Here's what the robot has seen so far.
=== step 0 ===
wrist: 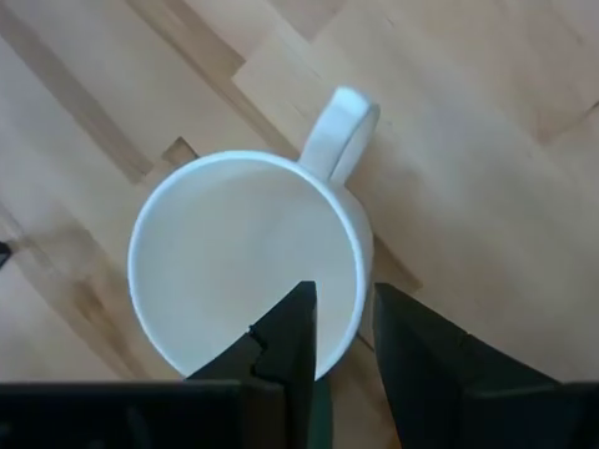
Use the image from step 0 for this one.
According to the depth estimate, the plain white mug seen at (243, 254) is 18.0cm from the camera.
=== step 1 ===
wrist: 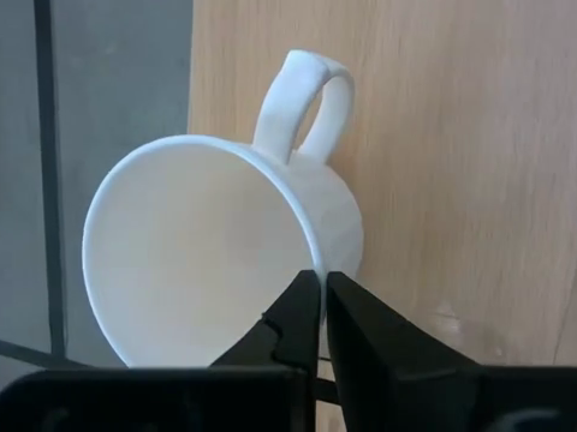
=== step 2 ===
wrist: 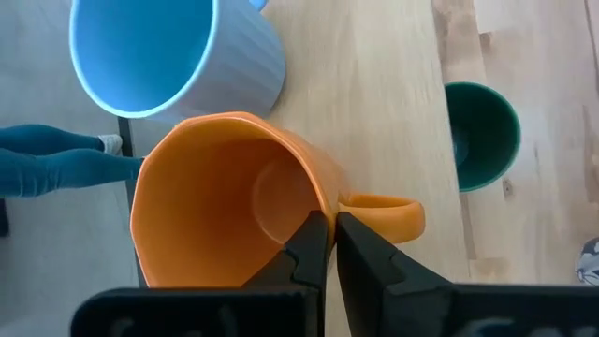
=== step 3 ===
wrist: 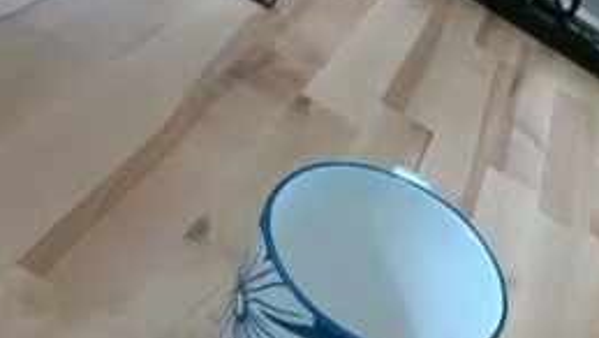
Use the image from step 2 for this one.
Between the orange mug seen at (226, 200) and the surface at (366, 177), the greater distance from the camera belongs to the surface at (366, 177).
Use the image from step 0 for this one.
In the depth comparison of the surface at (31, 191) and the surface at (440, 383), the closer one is the surface at (440, 383).
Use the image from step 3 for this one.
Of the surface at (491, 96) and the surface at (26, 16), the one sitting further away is the surface at (491, 96).
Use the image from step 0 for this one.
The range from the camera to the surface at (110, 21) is 24.7cm.
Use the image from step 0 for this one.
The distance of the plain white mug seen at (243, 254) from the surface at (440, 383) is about 12.8cm.
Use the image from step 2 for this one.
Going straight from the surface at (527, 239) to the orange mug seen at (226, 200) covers 29.3cm.
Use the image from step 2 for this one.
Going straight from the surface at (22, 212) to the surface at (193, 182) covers 235.4cm.
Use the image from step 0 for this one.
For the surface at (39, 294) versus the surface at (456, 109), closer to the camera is the surface at (456, 109).
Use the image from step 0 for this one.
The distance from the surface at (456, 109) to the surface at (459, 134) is 1.3cm.
